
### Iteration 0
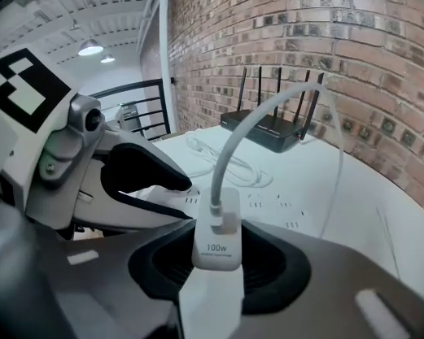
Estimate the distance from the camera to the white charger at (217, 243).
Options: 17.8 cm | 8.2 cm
8.2 cm
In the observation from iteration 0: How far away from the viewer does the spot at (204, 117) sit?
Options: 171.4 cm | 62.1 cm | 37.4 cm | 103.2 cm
103.2 cm

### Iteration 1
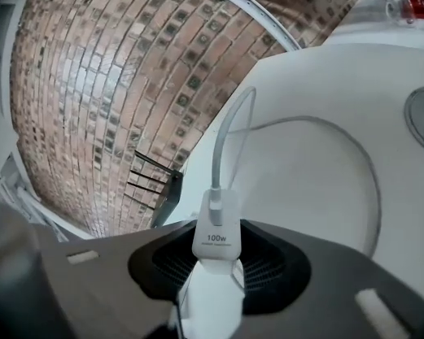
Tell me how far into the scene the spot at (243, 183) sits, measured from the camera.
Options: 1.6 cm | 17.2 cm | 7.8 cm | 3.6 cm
17.2 cm
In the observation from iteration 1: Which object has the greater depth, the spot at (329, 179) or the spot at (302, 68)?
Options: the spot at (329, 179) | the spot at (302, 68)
the spot at (302, 68)
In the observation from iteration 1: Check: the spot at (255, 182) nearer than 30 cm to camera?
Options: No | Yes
Yes

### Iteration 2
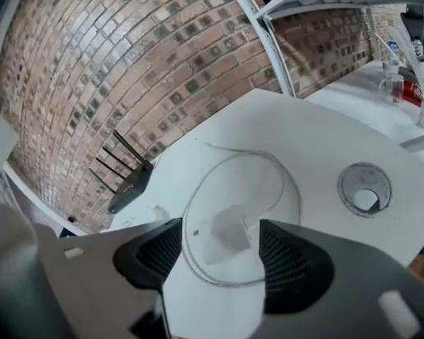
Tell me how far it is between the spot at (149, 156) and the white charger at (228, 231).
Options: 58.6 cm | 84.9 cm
58.6 cm
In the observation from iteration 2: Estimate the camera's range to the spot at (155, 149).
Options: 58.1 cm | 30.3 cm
58.1 cm
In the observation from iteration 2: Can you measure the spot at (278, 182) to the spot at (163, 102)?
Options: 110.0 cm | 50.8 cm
50.8 cm
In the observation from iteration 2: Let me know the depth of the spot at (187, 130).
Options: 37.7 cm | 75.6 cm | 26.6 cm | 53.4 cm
53.4 cm
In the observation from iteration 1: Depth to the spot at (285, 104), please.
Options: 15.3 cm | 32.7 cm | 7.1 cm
15.3 cm
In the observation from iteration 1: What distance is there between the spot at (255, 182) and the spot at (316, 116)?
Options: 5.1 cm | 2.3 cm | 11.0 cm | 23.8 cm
11.0 cm
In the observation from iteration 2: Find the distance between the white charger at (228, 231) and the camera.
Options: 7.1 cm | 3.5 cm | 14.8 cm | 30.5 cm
14.8 cm
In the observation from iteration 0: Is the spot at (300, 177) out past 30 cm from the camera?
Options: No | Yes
No
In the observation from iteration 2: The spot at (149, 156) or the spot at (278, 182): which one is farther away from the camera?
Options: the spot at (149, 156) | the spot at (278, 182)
the spot at (149, 156)
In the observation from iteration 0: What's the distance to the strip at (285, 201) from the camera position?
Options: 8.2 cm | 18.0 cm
18.0 cm
